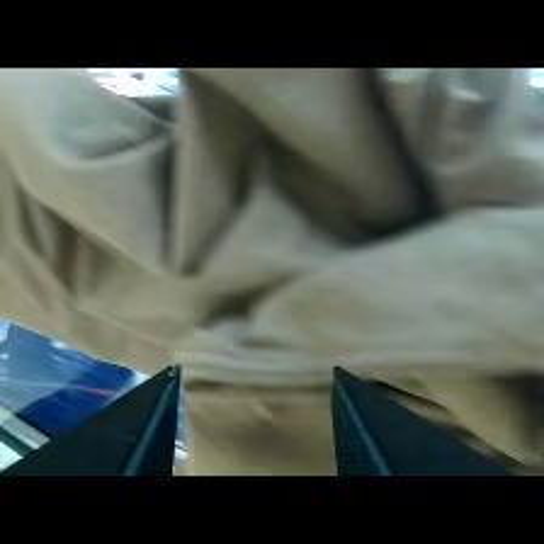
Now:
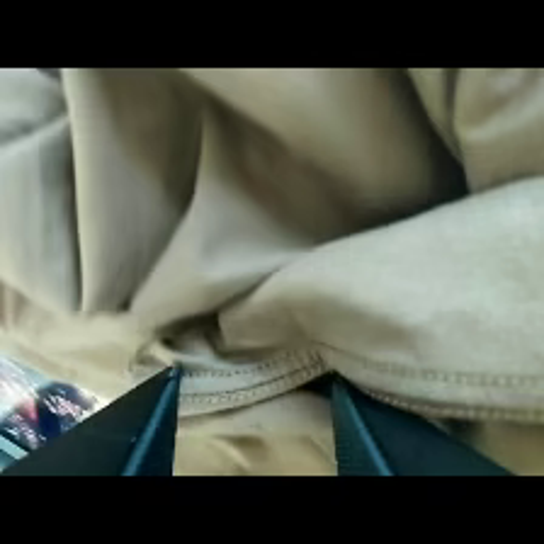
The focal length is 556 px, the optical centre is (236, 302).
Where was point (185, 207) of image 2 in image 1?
[241, 204]
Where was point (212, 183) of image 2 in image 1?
[263, 191]
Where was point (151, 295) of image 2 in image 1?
[212, 265]
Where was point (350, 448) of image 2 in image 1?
on the gripper
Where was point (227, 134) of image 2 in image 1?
[277, 159]
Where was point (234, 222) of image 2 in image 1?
[277, 218]
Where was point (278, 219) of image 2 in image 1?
[306, 219]
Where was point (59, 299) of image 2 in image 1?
[150, 260]
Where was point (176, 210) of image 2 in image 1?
[235, 207]
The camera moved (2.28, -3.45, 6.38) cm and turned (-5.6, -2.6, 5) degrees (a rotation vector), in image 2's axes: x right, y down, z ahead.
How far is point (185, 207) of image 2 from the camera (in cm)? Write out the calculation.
Match in image 1: (241, 204)
Lens distortion: small
With the camera's turn undone = (241, 204) rotated by (5.6, 2.6, -5) degrees = (255, 146)
Disparity in x = 255 - 185 = 70 px
Pixels from centre = 255 - 236 = 19 px
Depth = (focal length * move right - pixels from centre * move ahead) / disparity = (556 * 2.28 - 19 * 6.38) / 70 = (1267.68 - 121.22) / 70 = 1146.46 / 70 = 16.4 cm
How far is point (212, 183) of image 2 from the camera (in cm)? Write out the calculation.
Match in image 1: (263, 191)
Lens distortion: small
With the camera's turn undone = (263, 191) rotated by (5.6, 2.6, -5) degrees = (277, 130)
Disparity in x = 277 - 212 = 65 px
Pixels from centre = 277 - 236 = 41 px
Depth = (focal length * move right - pixels from centre * move ahead) / disparity = (556 * 2.28 - 41 * 6.38) / 65 = (1267.68 - 261.58) / 65 = 1006.1 / 65 = 15.5 cm
